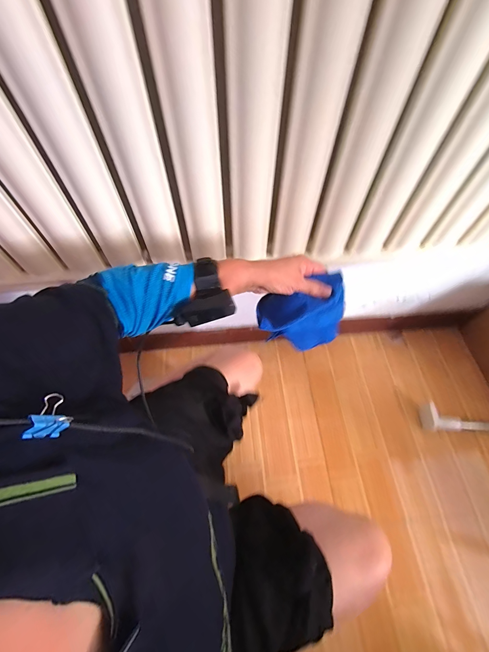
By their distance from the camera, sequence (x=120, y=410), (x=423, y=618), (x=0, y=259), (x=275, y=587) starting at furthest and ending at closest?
(x=423, y=618)
(x=0, y=259)
(x=275, y=587)
(x=120, y=410)

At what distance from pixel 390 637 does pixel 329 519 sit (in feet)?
1.74

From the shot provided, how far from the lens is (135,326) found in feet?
1.25

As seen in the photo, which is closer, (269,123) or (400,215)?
(269,123)

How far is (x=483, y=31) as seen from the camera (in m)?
0.33

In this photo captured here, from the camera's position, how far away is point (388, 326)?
41.58 inches

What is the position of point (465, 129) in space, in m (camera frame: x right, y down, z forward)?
(0.329, -0.292, 0.426)

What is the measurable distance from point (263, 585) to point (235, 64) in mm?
679

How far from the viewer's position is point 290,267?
1.306 ft

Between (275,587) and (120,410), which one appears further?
(275,587)

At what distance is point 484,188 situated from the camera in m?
0.52

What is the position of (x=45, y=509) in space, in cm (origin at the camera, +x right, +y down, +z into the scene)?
(-12.3, 11.3, 16.9)

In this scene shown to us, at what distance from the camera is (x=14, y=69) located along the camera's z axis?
406 mm

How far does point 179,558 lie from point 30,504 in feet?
0.49

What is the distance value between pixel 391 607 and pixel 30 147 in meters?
1.30

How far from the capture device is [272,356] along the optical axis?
102.1 centimetres

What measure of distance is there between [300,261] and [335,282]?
63 millimetres

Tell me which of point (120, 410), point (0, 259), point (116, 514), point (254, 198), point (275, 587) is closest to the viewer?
point (116, 514)

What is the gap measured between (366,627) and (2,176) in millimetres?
1305

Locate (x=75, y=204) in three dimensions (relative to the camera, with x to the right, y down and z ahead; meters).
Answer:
(-0.338, -0.242, 0.559)

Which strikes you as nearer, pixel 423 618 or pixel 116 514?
pixel 116 514

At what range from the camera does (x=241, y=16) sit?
0.994ft

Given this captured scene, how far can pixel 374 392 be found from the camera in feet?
3.34
